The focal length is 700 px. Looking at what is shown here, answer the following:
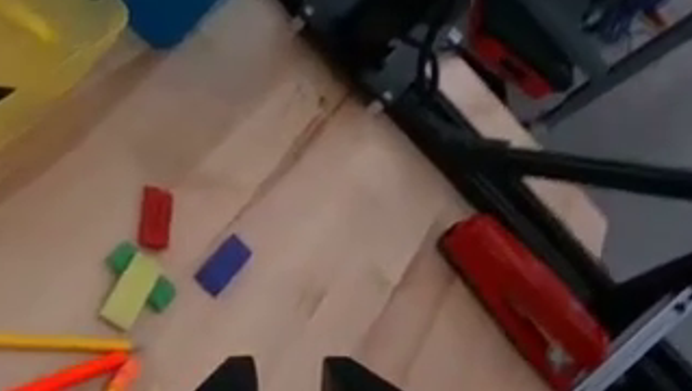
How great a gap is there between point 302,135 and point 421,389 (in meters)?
0.234

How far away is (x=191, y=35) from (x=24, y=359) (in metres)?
0.319

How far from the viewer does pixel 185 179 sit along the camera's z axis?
507 mm

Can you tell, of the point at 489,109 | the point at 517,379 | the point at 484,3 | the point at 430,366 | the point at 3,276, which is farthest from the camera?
the point at 484,3

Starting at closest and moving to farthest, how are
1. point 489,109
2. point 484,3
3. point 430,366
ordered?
point 430,366
point 489,109
point 484,3

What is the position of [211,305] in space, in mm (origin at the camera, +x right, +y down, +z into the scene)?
(-92, 74, 467)

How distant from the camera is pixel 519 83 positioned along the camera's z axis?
254.6 cm

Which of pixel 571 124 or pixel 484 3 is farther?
pixel 571 124

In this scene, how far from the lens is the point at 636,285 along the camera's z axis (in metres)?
0.719

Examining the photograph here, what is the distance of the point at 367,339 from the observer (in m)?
0.548

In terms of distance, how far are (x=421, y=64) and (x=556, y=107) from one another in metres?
2.039

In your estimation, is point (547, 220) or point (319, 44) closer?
point (319, 44)

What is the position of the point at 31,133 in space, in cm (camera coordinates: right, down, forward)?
(-20.6, -4.2, 44.1)

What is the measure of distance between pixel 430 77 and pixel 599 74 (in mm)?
1977

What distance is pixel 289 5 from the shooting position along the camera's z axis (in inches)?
27.44

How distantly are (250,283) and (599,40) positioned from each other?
3.075 metres

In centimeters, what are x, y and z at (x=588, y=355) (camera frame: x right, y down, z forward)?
(21.1, 14.2, 64.7)

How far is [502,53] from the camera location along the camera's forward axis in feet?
8.130

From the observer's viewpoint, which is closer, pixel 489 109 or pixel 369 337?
pixel 369 337

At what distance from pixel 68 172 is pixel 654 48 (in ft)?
7.644

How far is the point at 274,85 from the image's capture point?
2.053 feet

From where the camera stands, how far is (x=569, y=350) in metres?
0.650

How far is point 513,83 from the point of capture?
255.7cm
